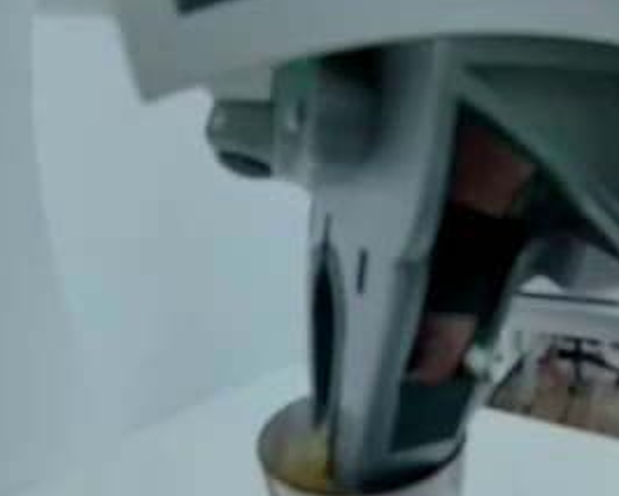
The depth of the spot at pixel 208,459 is 10.3 in.
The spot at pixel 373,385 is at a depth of 3.3 in.
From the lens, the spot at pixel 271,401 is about 14.4 in away.
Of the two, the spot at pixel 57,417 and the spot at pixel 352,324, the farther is the spot at pixel 57,417.
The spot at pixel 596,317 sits 26.0 in from the camera.
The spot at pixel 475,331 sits 3.4 in from the camera.
